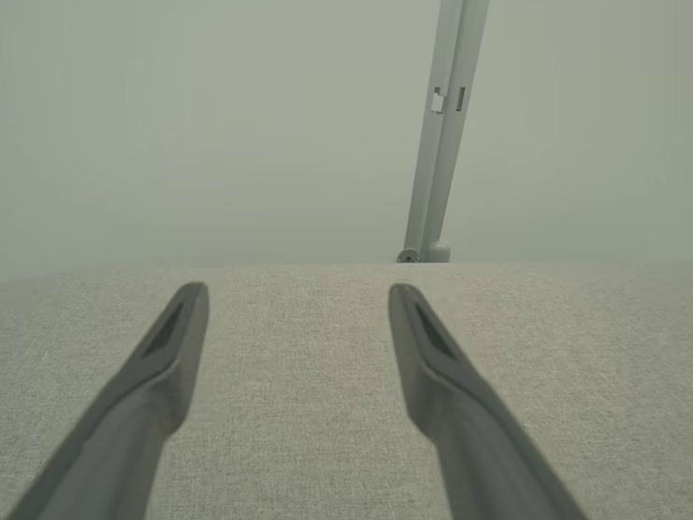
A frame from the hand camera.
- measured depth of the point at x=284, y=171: 27.9 inches.
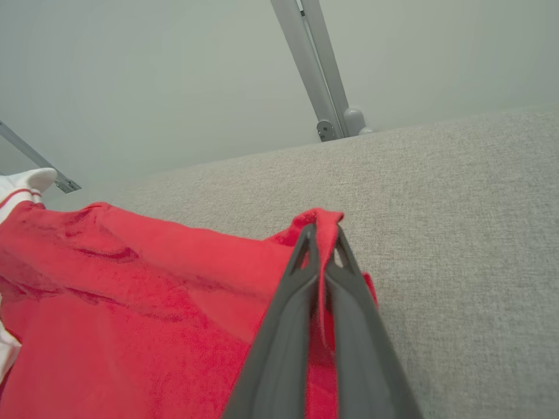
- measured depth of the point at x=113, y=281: 8.3 inches.
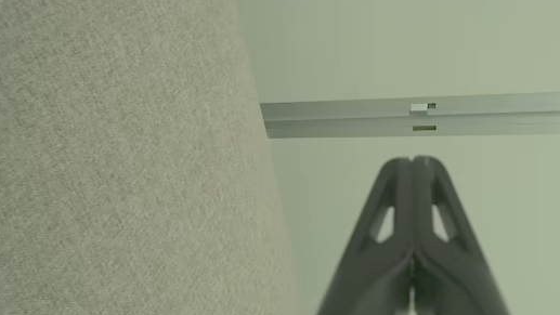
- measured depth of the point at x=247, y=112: 16.0 inches.
